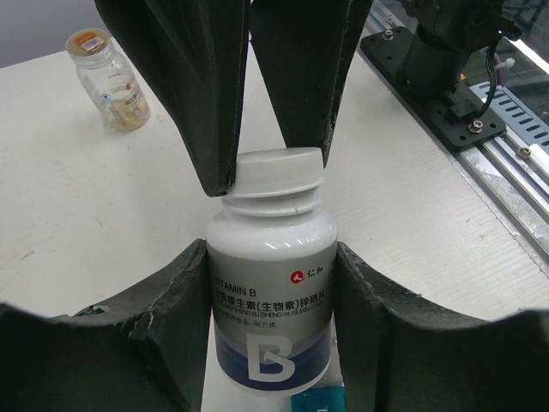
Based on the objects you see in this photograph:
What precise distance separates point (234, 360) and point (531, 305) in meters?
0.27

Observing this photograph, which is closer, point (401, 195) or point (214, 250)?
point (214, 250)

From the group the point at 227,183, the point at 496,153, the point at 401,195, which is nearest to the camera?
the point at 227,183

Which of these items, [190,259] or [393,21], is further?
[393,21]

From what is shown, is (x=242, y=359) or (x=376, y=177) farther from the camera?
(x=376, y=177)

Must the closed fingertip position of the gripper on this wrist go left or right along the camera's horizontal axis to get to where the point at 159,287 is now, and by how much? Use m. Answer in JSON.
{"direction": "left", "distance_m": 0.032}

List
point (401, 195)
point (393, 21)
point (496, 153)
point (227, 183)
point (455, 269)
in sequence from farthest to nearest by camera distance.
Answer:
point (393, 21) > point (496, 153) > point (401, 195) > point (455, 269) > point (227, 183)

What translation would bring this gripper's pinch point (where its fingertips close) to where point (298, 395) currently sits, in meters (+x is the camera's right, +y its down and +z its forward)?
(0.016, 0.108, 0.077)

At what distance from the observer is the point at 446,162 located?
341 millimetres

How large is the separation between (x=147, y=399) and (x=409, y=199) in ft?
0.98

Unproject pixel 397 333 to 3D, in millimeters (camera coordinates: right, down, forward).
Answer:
(24, 25, 66)

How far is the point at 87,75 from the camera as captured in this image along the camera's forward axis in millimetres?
315

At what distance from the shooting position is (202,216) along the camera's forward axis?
320 mm

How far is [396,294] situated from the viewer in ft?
0.29

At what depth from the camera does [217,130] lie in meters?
0.10

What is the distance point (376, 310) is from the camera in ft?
0.26

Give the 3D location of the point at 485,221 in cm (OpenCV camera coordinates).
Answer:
(19.5, 1.2, 30.8)

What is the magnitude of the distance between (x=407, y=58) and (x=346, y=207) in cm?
19.2

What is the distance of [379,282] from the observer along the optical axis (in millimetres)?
96

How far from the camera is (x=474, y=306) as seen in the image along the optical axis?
0.892 feet

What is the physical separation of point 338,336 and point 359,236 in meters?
0.18

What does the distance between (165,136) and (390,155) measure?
24.2 cm

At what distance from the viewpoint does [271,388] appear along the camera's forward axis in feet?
0.41

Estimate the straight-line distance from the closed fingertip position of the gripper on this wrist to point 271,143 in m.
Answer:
0.23

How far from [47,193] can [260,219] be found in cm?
32.1

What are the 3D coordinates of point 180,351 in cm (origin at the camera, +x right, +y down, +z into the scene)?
(-2.6, 4.0, 9.4)

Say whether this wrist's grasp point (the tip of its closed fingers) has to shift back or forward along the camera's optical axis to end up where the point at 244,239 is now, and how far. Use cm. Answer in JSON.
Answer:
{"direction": "back", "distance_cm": 4.0}
